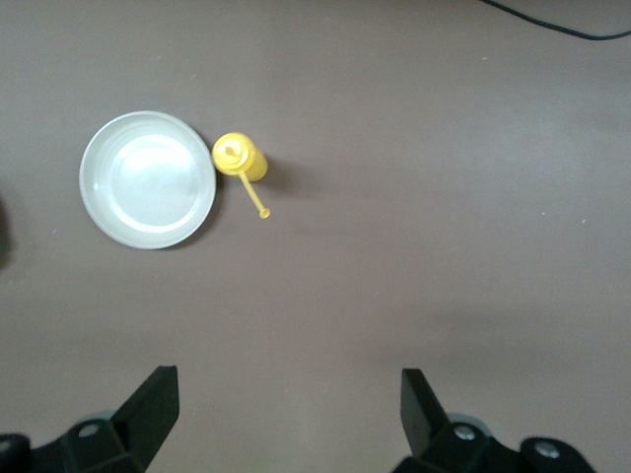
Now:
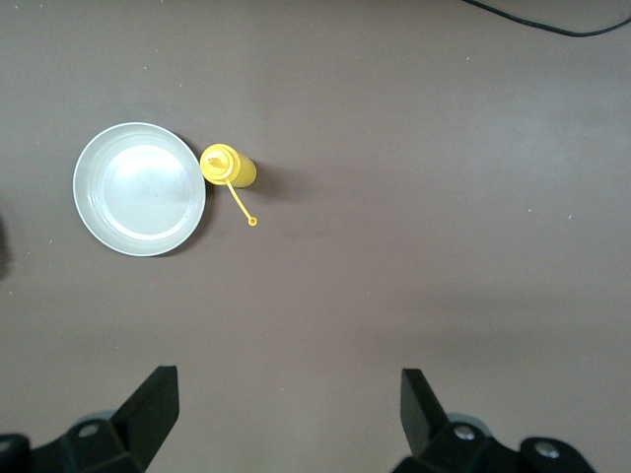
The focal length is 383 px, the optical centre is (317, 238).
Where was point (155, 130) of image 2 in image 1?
[166, 120]
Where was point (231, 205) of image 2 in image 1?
[240, 199]
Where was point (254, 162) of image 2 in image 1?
[266, 155]
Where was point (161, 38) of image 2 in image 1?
[175, 29]
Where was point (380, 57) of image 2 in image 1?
[396, 54]
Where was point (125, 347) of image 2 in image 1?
[126, 342]
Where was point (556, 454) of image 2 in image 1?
on the gripper
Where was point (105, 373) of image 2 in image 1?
[104, 369]
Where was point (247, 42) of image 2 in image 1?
[263, 35]
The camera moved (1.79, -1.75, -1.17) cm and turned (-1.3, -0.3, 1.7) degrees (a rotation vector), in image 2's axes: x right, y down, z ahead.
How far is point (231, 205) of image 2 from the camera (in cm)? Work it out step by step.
In image 1: (240, 199)
Lens distortion: small
With the camera's turn undone = (240, 199) rotated by (1.3, 0.3, -1.7) degrees = (241, 193)
Disparity in y = 193 - 205 = -12 px
Pixels from centre = 193 - 238 = -45 px
Depth = (focal length × move down - pixels from centre × move ahead) / disparity = (383 × (-1.75) - (-45) × (-1.17)) / (-12) = (-670.25 - 52.65) / (-12) = -722.9 / (-12) = 60.2 cm
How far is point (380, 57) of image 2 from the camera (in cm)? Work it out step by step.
In image 1: (396, 54)
Lens distortion: small
With the camera's turn undone = (396, 54) rotated by (1.3, 0.3, -1.7) degrees = (393, 41)
Disparity in y = 41 - 57 = -16 px
Pixels from centre = 41 - 238 = -197 px
Depth = (focal length × move down - pixels from centre × move ahead) / disparity = (383 × (-1.75) - (-197) × (-1.17)) / (-16) = (-670.25 - 230.49) / (-16) = -900.74 / (-16) = 56.3 cm
